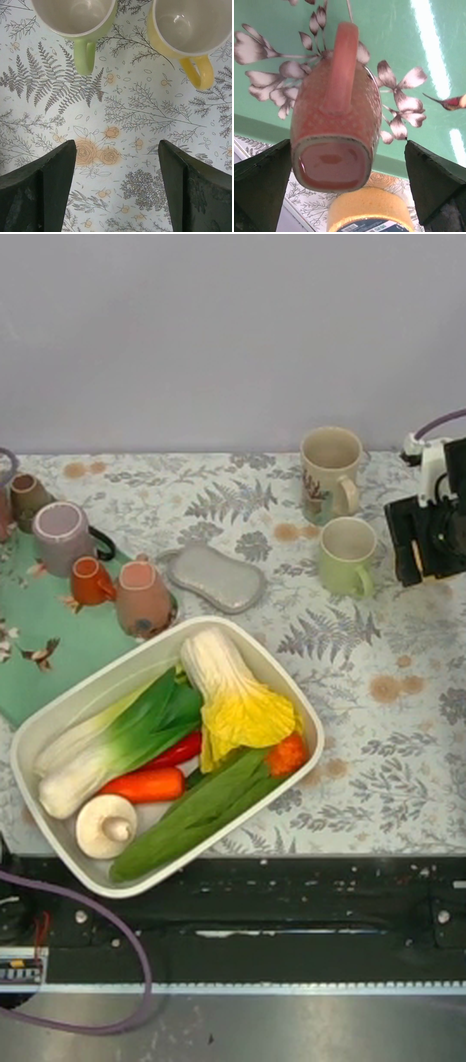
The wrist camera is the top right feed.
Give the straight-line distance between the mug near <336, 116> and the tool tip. 1.8 in
